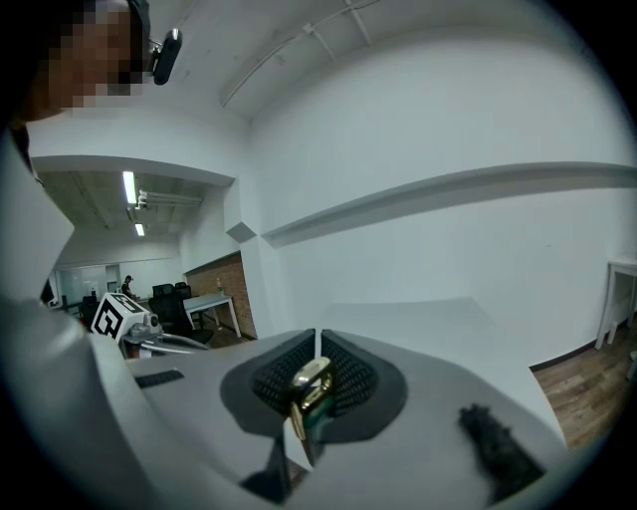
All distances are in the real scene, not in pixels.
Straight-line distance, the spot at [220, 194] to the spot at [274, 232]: 1.527 m.
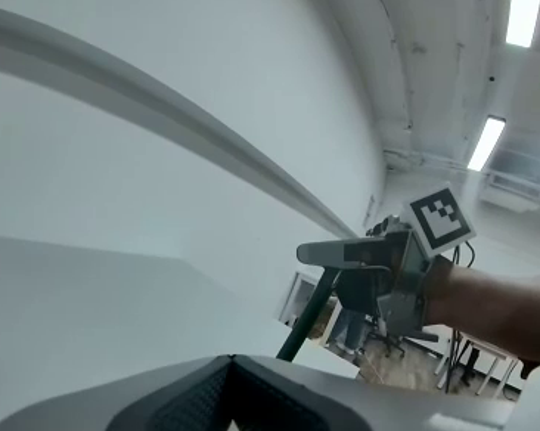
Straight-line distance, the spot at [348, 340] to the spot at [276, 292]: 1.116 m.
